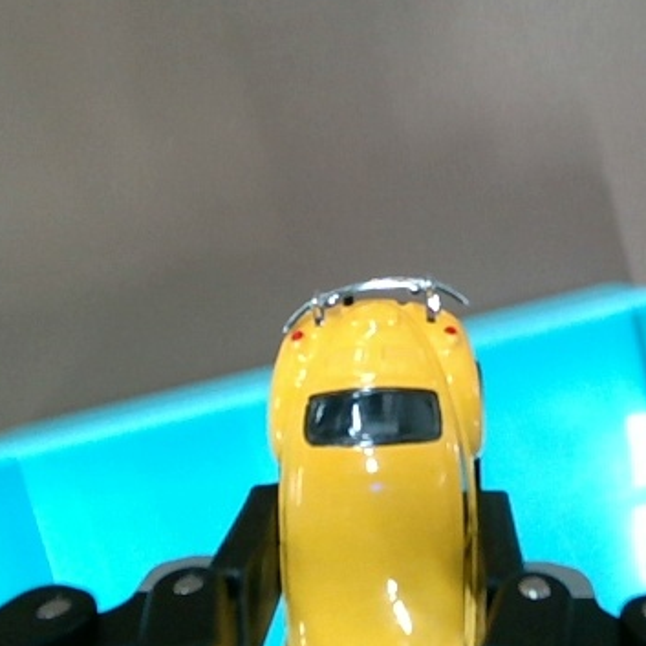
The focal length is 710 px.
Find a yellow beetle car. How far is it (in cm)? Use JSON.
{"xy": [376, 410], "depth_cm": 14.2}
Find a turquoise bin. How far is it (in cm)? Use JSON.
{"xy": [623, 451], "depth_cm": 31.0}
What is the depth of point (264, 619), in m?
0.139
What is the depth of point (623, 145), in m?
0.298
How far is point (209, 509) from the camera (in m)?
0.334
